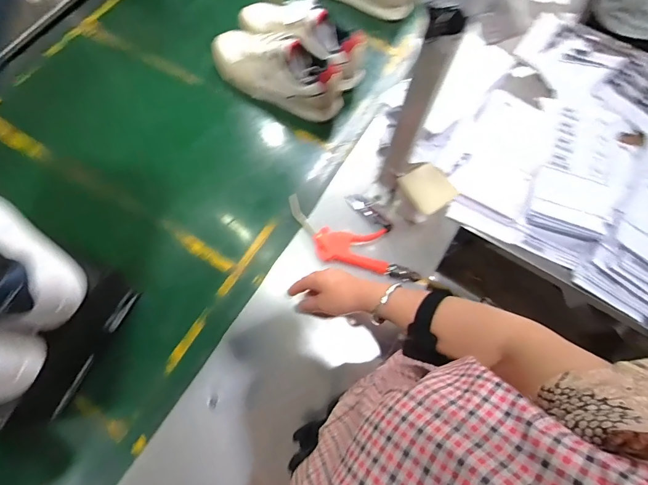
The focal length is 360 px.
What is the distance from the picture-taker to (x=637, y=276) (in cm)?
58.9

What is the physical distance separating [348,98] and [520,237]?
1.482 ft

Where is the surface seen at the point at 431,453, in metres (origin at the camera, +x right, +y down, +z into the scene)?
(0.067, 0.131, 0.224)

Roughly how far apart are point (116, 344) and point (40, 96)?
25.15 inches

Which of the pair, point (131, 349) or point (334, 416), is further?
point (131, 349)

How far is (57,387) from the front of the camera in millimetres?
543

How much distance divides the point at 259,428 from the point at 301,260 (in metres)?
0.275

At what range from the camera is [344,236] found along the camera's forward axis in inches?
23.87

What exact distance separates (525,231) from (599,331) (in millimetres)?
361

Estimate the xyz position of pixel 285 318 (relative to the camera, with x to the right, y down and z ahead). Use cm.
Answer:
(-6.4, 12.6, 59.8)

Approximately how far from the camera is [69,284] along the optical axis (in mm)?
479

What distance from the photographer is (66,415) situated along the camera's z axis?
548mm

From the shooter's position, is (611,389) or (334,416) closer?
(611,389)

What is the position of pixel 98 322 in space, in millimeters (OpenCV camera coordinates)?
(-369, 130, 589)

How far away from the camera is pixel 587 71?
2.568 ft

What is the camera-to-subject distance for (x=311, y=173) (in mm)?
730

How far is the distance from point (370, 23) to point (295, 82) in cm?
30.4

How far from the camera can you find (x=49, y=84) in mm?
875

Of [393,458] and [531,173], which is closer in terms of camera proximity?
[393,458]

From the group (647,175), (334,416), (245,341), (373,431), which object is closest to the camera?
(373,431)

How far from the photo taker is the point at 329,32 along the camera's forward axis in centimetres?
71.5

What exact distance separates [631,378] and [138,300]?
65.6 cm

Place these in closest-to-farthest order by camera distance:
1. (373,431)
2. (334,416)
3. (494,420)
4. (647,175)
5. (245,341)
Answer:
(494,420), (373,431), (334,416), (245,341), (647,175)
